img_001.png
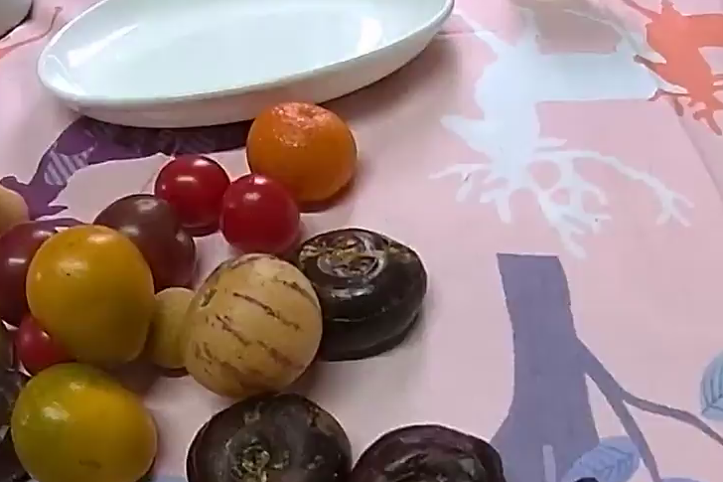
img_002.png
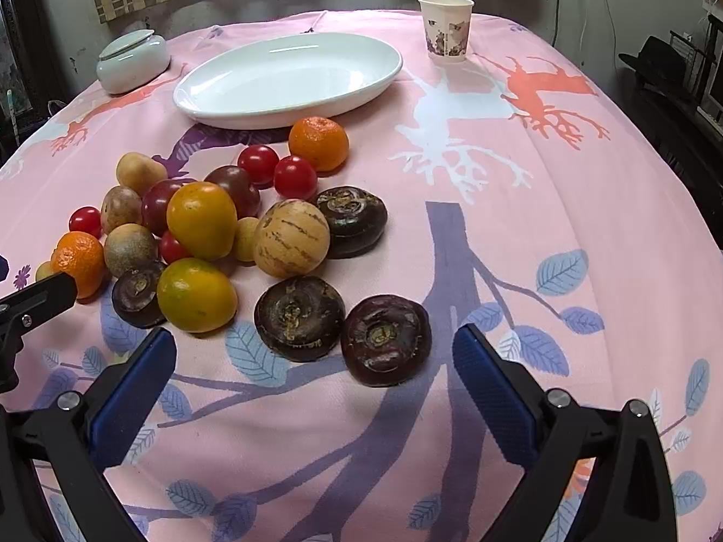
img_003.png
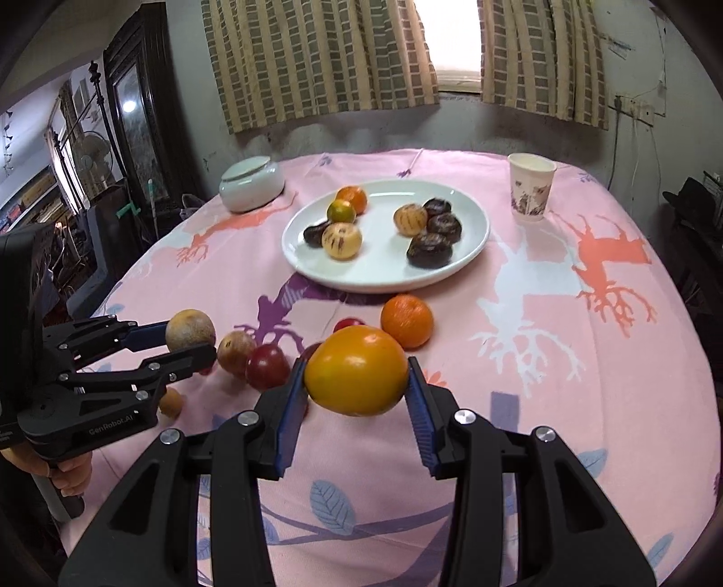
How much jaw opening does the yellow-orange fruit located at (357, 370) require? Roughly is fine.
Around 4 cm across.
